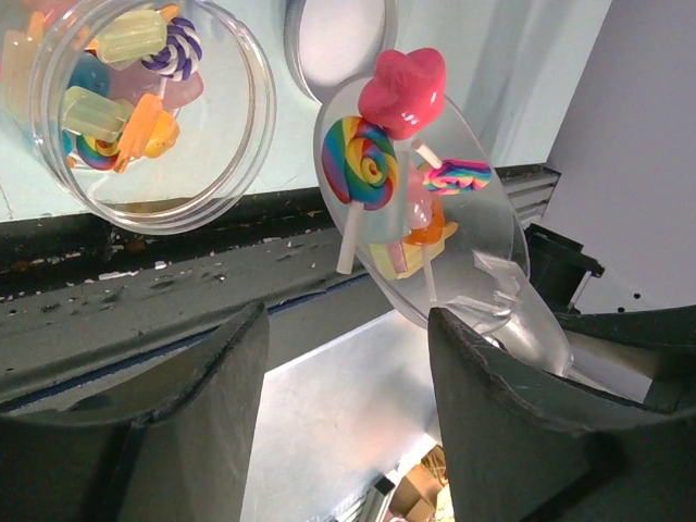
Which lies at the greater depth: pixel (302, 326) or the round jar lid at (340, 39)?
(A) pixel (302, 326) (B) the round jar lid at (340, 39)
A
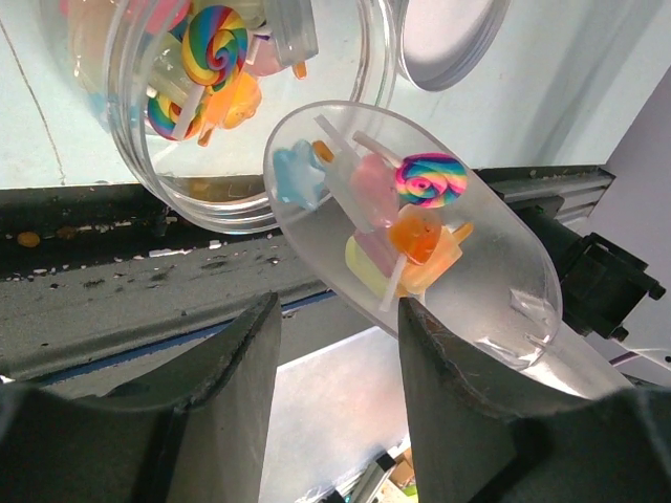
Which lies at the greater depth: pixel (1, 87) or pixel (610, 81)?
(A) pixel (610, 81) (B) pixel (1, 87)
A
